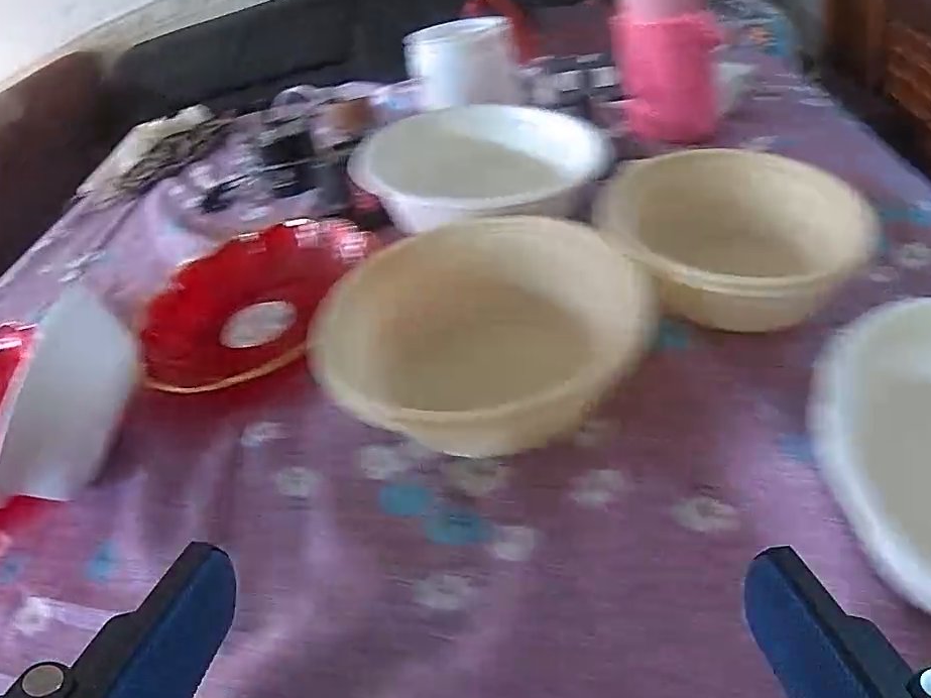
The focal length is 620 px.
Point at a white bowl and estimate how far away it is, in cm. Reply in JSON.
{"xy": [467, 162], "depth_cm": 41.6}
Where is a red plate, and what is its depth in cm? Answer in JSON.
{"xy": [232, 317], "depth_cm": 38.2}
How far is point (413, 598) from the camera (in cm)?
21.7
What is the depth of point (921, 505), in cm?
20.1
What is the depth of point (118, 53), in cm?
158.9
